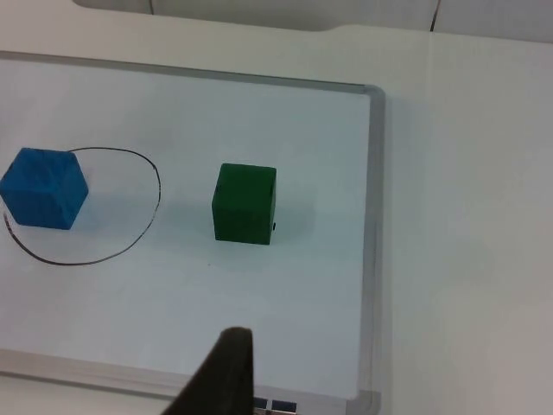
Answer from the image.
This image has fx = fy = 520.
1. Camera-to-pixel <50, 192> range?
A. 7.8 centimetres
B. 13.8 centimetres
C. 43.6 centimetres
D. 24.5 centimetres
C
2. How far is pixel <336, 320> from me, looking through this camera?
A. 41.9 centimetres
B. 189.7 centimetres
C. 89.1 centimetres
A
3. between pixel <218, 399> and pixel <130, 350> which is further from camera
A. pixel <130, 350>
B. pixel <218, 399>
A
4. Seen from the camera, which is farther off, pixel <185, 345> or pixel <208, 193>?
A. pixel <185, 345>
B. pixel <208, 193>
B
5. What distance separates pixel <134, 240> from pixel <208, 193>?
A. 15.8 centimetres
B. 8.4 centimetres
B
